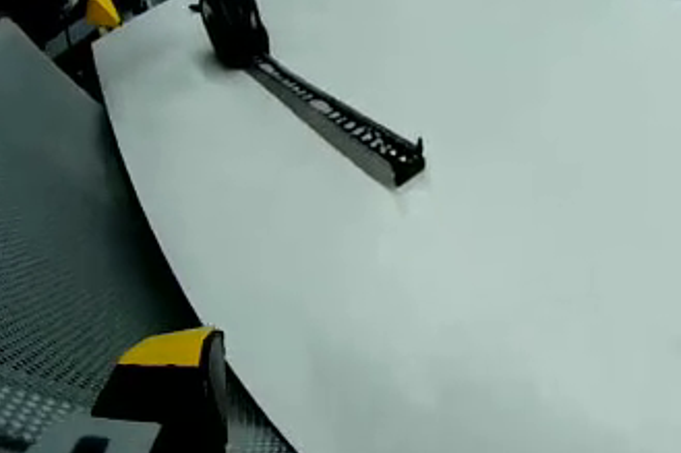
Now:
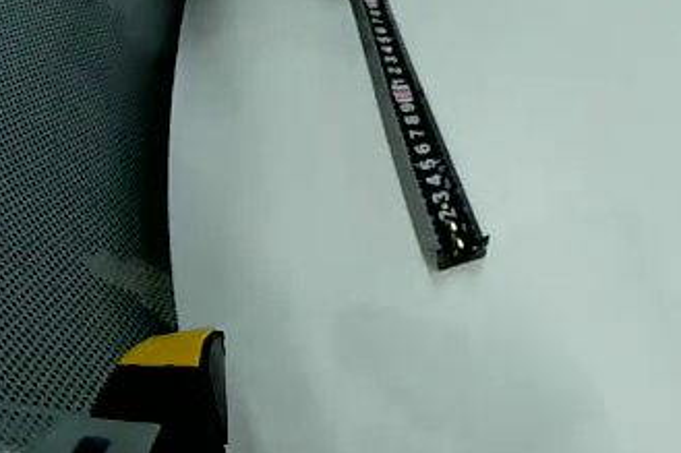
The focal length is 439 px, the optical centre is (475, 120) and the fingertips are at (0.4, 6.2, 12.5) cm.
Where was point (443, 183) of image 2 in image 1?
[375, 135]
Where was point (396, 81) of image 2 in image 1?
[312, 101]
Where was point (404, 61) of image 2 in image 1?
[311, 89]
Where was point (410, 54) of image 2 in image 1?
[313, 85]
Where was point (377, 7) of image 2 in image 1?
[275, 71]
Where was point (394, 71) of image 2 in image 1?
[307, 97]
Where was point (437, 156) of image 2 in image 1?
[363, 124]
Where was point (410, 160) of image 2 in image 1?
[346, 134]
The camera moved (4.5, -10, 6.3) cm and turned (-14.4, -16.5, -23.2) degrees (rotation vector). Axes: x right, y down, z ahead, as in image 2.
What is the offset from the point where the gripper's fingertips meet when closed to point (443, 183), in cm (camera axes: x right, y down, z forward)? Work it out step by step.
Same point in image 1: (375, 135)
Lens distortion: small
Corrected for the turn = (375, 135) rotated by (14.4, 16.5, 23.2) degrees = (524, 10)
Parallax in y = 10 - 183 = -173 px
Pixels from centre = 10 - 120 = -110 px
Depth = (focal length × move down - pixels from centre × move ahead) / parallax = (439 × (-10) - (-110) × 6.3) / (-173) = (-4390 - (-693)) / (-173) = -3697 / (-173) = 21.4 cm
Right of the camera = (x - centre x) × depth / focal length = (443 - 475) × 21.4 / 439 = -1.6 cm
Down from the camera = (y - centre y) × depth / focal length = (183 - 120) × 21.4 / 439 = 3.1 cm
Offset = (right, down, depth) - fingertips = (-1.6, 3.1, 21.4) - (0.4, 6.2, 12.5) = (-2.0, -3.1, 8.9) cm
Would the fingertips close on that exact spot? no
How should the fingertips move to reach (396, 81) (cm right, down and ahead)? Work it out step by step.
Same point in image 1: (312, 101)
Lens distortion: small
Corrected for the turn = (312, 101) rotated by (14.4, 16.5, 23.2) degrees = (480, -45)
Parallax in y = -45 - 81 = -126 px
Pixels from centre = -45 - 120 = -165 px
Depth = (focal length × move down - pixels from centre × move ahead) / parallax = (439 × (-10) - (-165) × 6.3) / (-126) = (-4390 - (-1039.5)) / (-126) = -3350.5 / (-126) = 26.6 cm
Right of the camera = (x - centre x) × depth / focal length = (396 - 475) × 26.6 / 439 = -4.8 cm
Down from the camera = (y - centre y) × depth / focal length = (81 - 120) × 26.6 / 439 = -2.4 cm
Offset = (right, down, depth) - fingertips = (-4.8, -2.4, 26.6) - (0.4, 6.2, 12.5) = (-5.2, -8.6, 14.1) cm
Would the fingertips close on that exact spot? no
